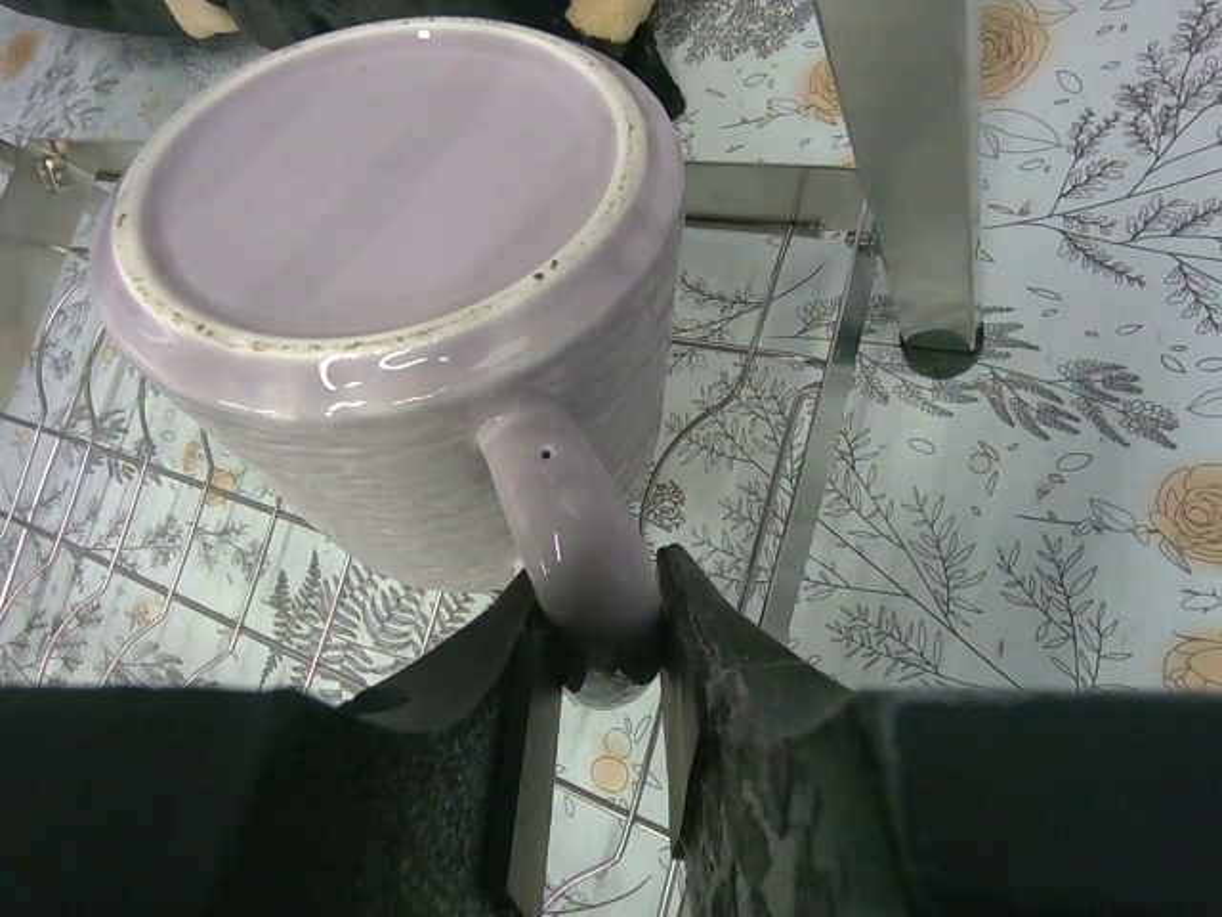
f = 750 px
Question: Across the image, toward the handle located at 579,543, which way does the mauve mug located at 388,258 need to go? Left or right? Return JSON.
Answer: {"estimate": "right"}

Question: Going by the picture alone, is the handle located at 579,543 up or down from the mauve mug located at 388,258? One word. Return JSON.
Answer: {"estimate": "down"}

